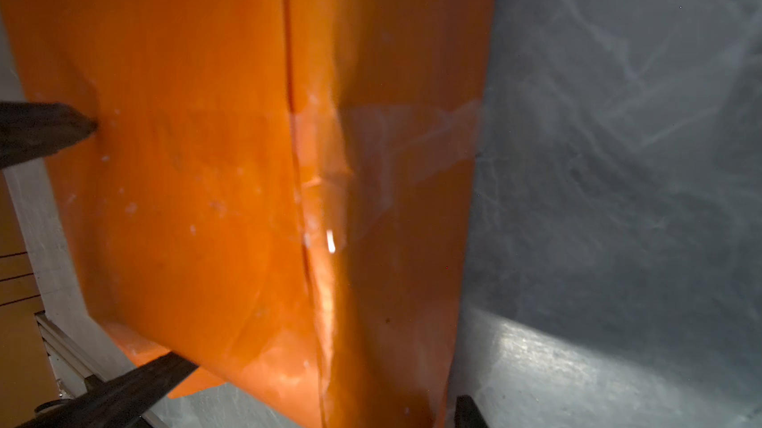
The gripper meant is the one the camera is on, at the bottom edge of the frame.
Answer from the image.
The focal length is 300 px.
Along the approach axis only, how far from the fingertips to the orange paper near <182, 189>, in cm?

1.1 centimetres

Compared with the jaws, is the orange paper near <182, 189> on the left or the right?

Left

